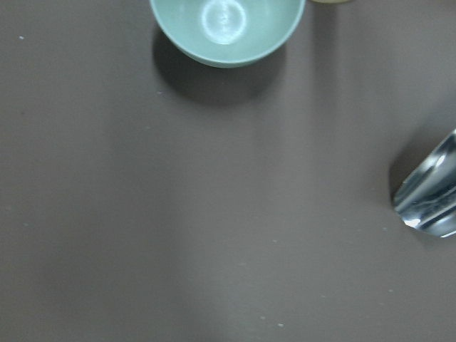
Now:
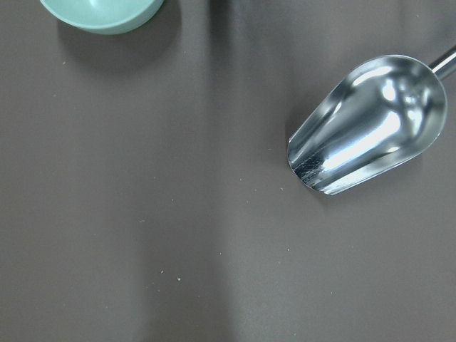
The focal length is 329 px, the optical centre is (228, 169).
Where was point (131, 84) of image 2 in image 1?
[232, 118]
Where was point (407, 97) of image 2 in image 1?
out of view
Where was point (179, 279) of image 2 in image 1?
[281, 326]
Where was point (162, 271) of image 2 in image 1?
[263, 318]
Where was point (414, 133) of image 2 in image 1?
out of view
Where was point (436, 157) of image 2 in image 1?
out of view
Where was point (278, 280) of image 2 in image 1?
[381, 323]
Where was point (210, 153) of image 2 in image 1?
[314, 193]
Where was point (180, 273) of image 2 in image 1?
[283, 320]
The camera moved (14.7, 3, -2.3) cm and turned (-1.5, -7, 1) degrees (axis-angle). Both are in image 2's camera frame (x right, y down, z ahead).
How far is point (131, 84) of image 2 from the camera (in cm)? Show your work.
Same point in image 1: (232, 118)
Lens distortion: small
Without the rotation = (232, 118) rotated by (1.5, 7, -1) degrees = (272, 108)
Parallax in x = 272 − 131 = 141 px
Pixels from centre = 272 − 228 = 44 px
Depth = (focal length × move right − pixels from centre × move ahead) ÷ parallax = (329 × 14.7 − 44 × (-2.3)) ÷ 141 = (4836.3 − (-101.2)) ÷ 141 = 4937.5 ÷ 141 = 35.0 cm
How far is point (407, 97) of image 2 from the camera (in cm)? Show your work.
Same point in image 1: out of view, so can't triangulate
Depth ≈ 30.7 cm
